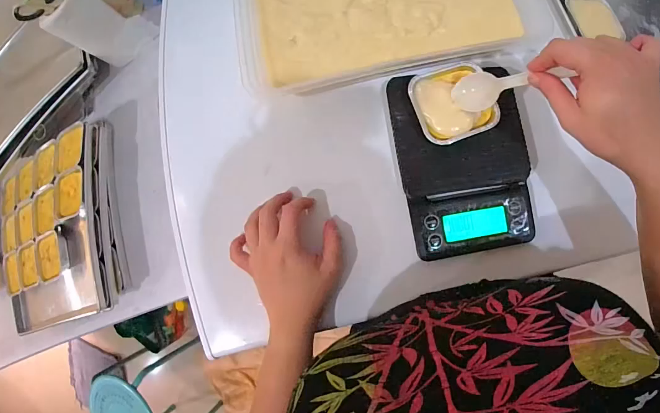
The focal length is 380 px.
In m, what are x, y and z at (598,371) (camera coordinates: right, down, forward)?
(0.145, 0.088, 0.157)

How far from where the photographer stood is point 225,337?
428mm

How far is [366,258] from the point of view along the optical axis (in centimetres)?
39.6

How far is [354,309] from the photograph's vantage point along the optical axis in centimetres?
39.7

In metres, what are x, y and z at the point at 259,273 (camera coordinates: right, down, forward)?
(-0.071, 0.064, 0.374)

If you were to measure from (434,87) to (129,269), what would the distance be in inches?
20.71

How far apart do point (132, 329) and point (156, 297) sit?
586 mm

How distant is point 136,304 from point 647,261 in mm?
675

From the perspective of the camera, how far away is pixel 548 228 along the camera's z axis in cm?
36.9

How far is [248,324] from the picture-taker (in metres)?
0.43

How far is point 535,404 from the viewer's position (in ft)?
0.53

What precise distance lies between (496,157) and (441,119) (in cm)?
7.9

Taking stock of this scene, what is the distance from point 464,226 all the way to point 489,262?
48 millimetres

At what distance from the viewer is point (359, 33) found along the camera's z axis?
0.35 m

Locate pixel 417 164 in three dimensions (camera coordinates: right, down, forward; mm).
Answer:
(86, -43, 377)

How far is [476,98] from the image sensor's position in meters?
0.31

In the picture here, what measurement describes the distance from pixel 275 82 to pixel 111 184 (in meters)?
0.38

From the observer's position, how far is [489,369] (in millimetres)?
192
